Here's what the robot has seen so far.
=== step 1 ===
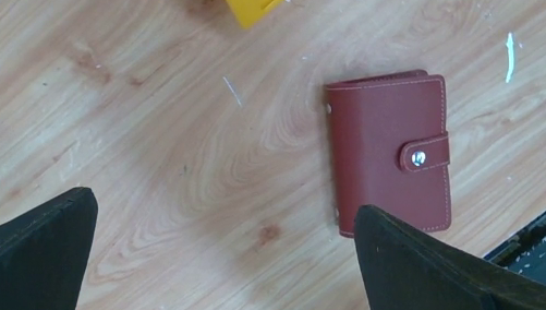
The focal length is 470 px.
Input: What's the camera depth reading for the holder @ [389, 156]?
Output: Around 0.316 m
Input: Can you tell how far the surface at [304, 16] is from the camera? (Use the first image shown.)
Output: Around 0.319 m
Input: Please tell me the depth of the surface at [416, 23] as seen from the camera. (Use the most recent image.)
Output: Around 0.332 m
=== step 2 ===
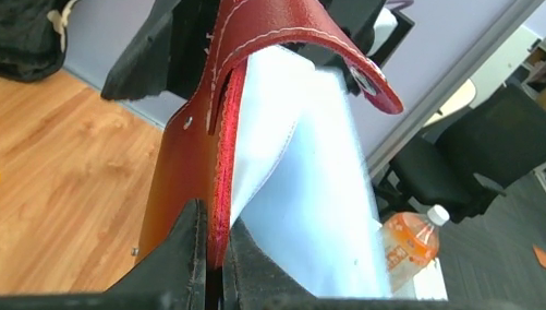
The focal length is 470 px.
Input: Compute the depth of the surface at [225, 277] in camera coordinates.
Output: Around 0.085 m
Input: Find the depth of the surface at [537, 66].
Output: Around 6.325 m
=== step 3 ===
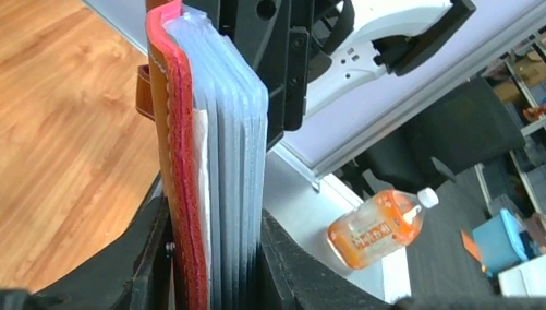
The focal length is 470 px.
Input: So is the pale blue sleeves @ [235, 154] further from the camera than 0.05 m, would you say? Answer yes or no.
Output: Yes
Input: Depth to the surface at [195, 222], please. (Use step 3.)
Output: Around 0.094 m
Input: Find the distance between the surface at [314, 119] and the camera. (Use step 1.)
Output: Around 0.332 m
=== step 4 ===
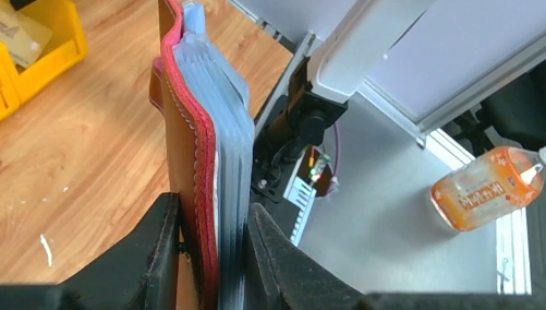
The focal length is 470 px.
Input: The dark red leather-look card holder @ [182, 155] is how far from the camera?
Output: Around 0.118 m
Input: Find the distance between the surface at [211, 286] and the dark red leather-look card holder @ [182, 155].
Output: Around 0.033 m
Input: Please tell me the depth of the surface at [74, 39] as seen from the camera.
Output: Around 0.539 m
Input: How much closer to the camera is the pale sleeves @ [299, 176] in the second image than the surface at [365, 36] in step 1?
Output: 0.171 m
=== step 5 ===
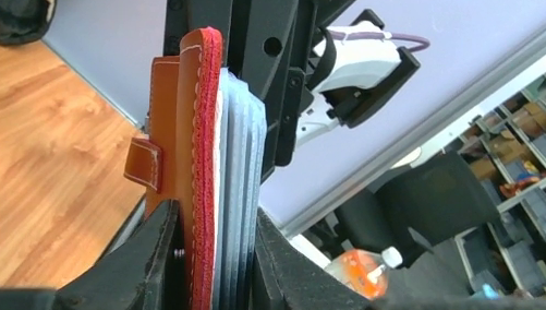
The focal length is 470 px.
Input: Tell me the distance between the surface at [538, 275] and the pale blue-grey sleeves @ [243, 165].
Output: Around 5.077 m
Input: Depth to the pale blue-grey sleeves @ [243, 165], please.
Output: Around 0.119 m
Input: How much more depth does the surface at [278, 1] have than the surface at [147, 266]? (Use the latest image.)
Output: Around 0.114 m
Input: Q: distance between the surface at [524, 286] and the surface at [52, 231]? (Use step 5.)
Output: Around 4.753 m
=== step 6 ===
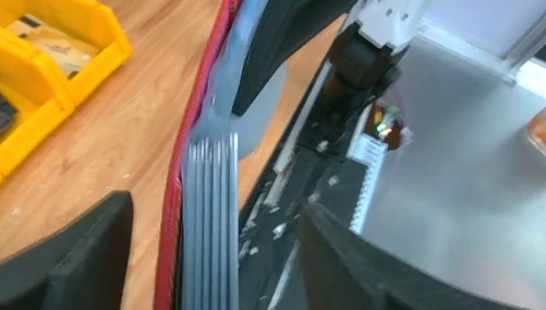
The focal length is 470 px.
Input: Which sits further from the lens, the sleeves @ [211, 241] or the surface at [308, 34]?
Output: The surface at [308, 34]
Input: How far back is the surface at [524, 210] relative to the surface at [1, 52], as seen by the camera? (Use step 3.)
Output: Around 4.123 m
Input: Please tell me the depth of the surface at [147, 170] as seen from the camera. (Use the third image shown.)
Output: Around 0.670 m
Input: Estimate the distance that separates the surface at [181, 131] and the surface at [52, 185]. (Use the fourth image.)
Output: Around 0.433 m
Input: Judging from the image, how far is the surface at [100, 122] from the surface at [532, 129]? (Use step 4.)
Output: Around 2.259 m
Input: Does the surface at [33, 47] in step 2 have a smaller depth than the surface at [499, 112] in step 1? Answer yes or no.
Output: No
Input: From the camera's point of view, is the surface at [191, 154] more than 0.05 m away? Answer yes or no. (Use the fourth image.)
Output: Yes
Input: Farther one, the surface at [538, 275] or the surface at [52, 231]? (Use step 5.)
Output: The surface at [538, 275]
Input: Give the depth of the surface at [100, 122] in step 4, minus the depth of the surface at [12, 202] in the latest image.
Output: 0.078 m
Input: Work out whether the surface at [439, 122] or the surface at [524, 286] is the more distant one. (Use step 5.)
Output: The surface at [524, 286]
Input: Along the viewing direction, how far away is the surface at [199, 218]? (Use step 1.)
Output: Around 0.330 m
